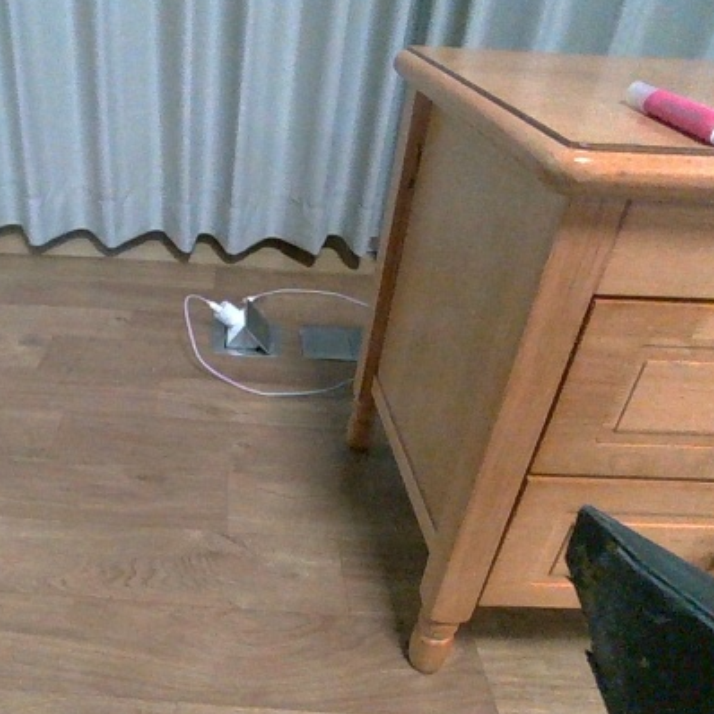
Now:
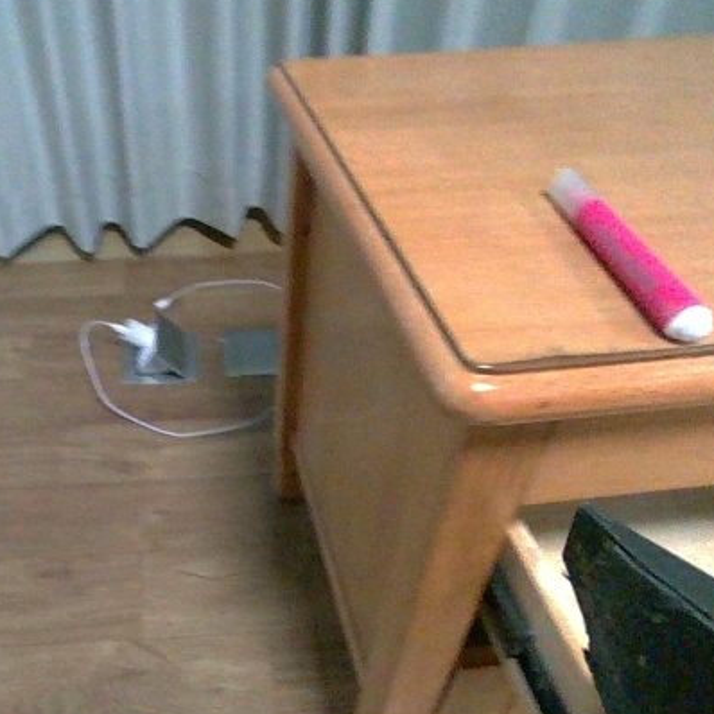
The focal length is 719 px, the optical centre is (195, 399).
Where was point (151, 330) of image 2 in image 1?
[242, 312]
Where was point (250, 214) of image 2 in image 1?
[328, 242]
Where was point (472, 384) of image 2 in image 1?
[574, 158]
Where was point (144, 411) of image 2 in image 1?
[232, 373]
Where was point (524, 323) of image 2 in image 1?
[609, 135]
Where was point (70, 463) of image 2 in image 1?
[165, 403]
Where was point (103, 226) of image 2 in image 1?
[198, 236]
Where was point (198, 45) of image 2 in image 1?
[307, 82]
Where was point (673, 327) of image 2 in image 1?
out of view
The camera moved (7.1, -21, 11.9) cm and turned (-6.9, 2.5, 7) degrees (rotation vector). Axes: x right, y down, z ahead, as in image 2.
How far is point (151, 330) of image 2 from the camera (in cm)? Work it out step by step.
Match in image 1: (242, 312)
Lens distortion: small
Without the rotation = (242, 312) rotated by (6.9, -2.5, -7) degrees = (195, 220)
Shift in y = 220 - 330 = -110 px
Pixels from centre = 220 - 399 = -179 px
Depth = (focal length × move down - pixels from centre × move ahead) / shift = (719 × (-21) - (-179) × 11.9) / (-110) = (-15099 - (-2130.1)) / (-110) = -12968.9 / (-110) = 117.9 cm
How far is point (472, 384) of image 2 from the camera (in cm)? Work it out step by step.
Match in image 1: (574, 158)
Lens distortion: small
Without the rotation = (574, 158) rotated by (6.9, -2.5, -7) degrees = (515, 19)
Shift in y = 19 - 384 = -365 px
Pixels from centre = 19 - 399 = -380 px
Depth = (focal length × move down - pixels from centre × move ahead) / shift = (719 × (-21) - (-380) × 11.9) / (-365) = (-15099 - (-4522)) / (-365) = -10577 / (-365) = 29.0 cm
